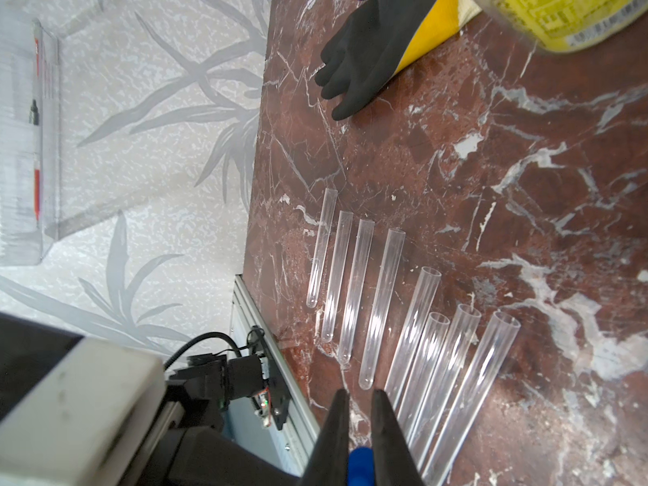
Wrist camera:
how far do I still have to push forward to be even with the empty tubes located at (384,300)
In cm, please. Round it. approximately 15 cm
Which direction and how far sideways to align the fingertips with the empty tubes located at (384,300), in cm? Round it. right 2 cm
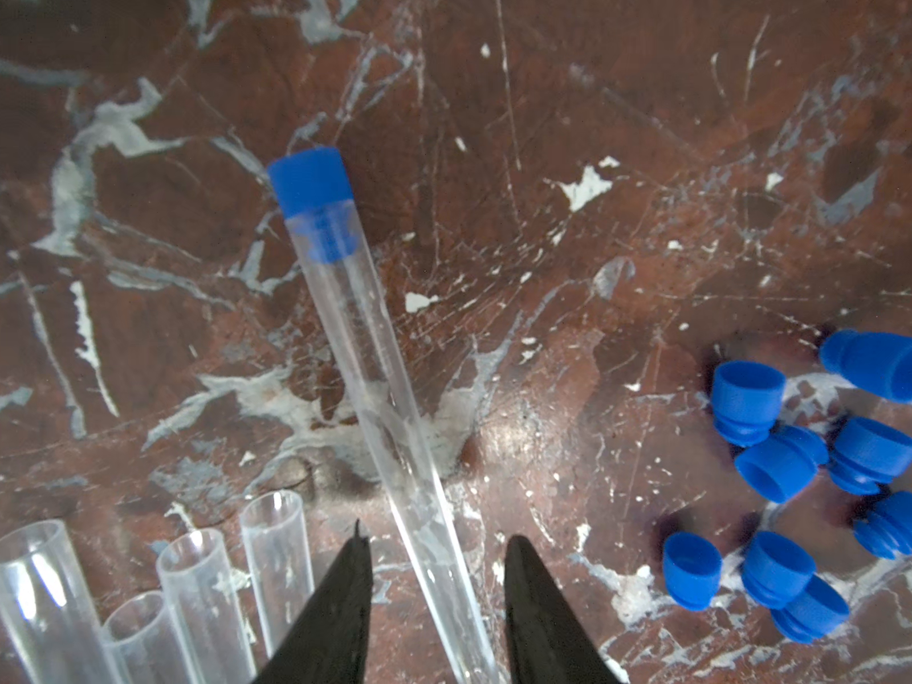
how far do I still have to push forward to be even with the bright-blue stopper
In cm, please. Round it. approximately 2 cm
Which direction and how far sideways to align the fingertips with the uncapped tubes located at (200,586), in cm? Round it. left 7 cm
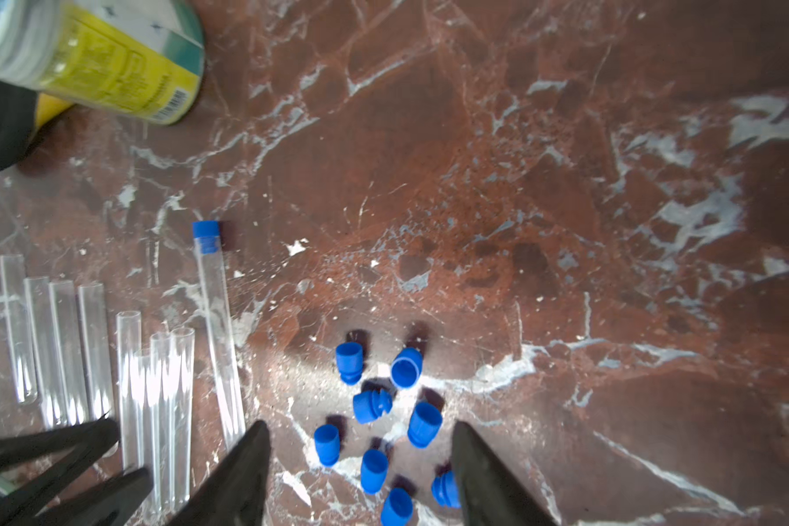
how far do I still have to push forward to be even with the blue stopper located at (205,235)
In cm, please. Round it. approximately 12 cm
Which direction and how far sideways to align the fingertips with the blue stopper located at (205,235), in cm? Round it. left 10 cm
